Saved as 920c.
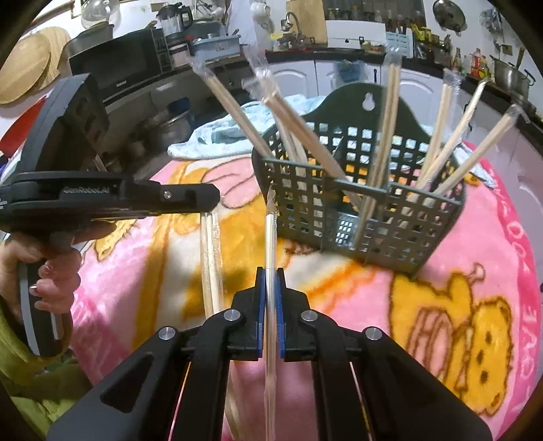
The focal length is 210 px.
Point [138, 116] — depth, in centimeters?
92.5 centimeters

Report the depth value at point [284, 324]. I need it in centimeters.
7.5 centimeters

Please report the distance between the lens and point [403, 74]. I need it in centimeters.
77.7 centimeters

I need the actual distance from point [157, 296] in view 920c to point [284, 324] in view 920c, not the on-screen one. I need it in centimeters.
20.2 centimeters

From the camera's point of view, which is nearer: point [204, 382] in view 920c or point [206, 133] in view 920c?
Point [204, 382] in view 920c

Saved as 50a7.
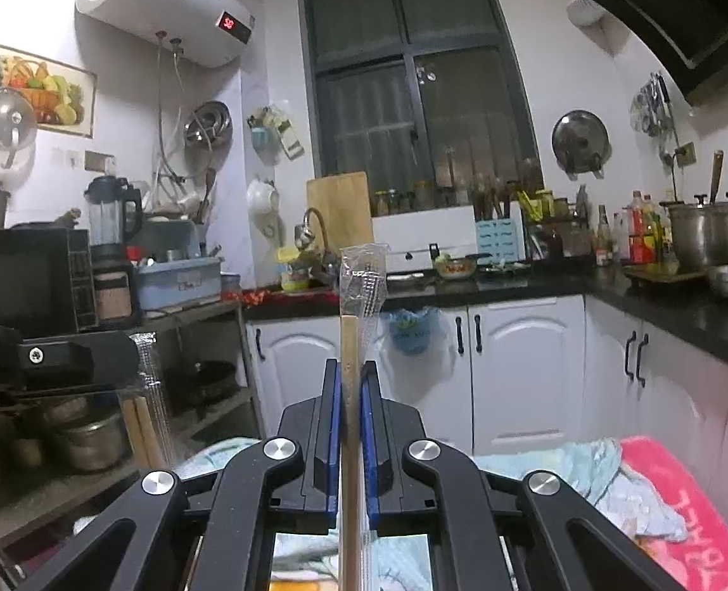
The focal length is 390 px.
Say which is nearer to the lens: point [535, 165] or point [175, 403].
Point [175, 403]

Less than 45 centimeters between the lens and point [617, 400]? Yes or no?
No

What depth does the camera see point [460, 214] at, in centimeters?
176.6 centimeters

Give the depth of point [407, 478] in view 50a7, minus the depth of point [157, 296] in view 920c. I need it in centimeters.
-13.6 centimeters

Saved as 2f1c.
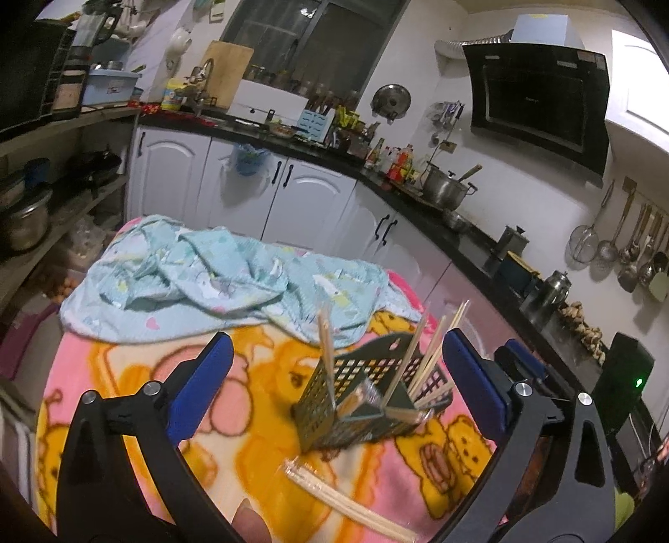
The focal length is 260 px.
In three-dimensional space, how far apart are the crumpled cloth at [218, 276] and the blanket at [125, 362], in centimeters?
22.3 centimeters

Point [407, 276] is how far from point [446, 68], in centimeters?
191.1 centimeters

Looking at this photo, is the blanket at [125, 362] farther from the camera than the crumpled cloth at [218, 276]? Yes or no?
No

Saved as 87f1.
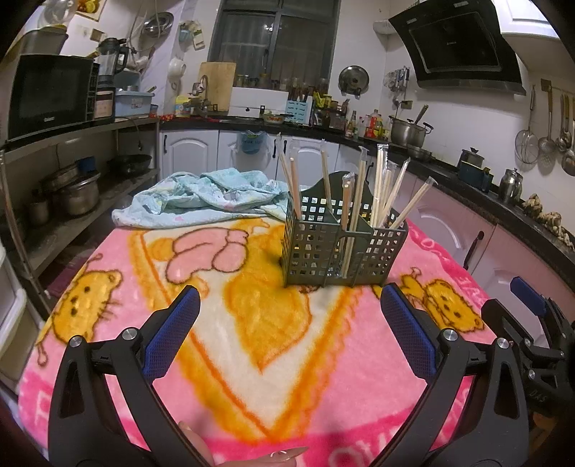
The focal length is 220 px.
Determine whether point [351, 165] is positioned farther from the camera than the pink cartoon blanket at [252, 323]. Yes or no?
Yes

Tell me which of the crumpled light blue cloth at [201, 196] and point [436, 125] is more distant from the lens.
Point [436, 125]

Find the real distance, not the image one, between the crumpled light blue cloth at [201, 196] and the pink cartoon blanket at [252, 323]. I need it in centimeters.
33.7 centimeters

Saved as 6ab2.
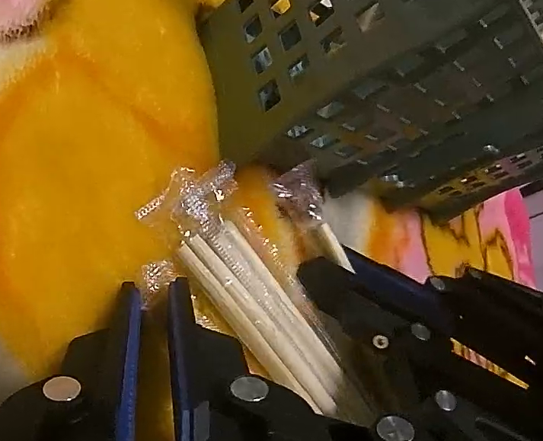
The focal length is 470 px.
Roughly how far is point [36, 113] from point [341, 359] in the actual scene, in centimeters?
12.7 centimeters

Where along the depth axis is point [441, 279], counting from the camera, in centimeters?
17.7 centimeters

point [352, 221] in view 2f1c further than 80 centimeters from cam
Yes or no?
Yes

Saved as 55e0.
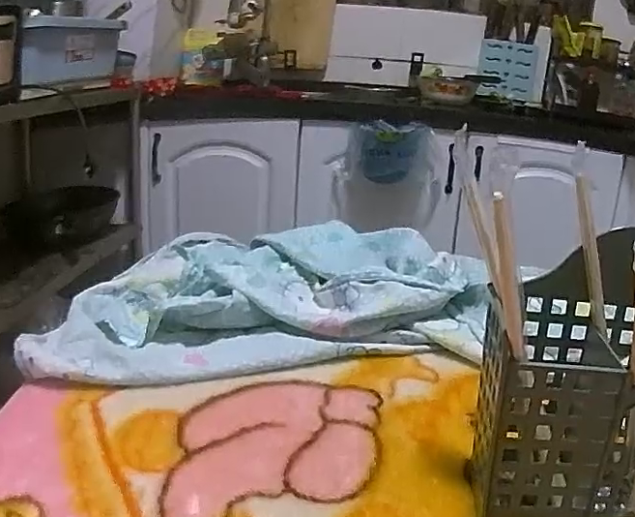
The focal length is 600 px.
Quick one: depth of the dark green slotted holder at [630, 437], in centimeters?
26.1 centimeters

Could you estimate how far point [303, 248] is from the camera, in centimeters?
61.9 centimeters

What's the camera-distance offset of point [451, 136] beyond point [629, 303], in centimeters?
112.1 centimeters

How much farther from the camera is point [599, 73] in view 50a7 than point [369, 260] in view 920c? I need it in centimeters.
125.1 centimeters

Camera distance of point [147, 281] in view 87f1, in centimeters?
27.1 centimeters

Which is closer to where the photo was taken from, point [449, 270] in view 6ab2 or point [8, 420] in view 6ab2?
Point [8, 420] in view 6ab2

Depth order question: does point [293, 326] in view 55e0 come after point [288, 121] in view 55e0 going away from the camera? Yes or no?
No

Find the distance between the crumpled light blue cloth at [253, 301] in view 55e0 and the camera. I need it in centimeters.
52.1 centimeters

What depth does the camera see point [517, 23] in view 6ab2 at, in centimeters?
10.4 centimeters

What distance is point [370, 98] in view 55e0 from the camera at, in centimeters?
151.7 centimeters

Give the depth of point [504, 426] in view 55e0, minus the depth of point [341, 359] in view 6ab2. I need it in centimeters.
10.1 centimeters

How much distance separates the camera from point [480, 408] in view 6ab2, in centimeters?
11.9 centimeters

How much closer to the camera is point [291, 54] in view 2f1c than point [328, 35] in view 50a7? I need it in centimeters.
57.1 centimeters

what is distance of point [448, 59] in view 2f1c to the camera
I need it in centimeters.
149.0 centimeters

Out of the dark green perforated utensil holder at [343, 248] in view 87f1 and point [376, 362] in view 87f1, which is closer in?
Point [376, 362] in view 87f1

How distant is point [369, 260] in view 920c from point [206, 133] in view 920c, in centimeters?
48.0 centimeters

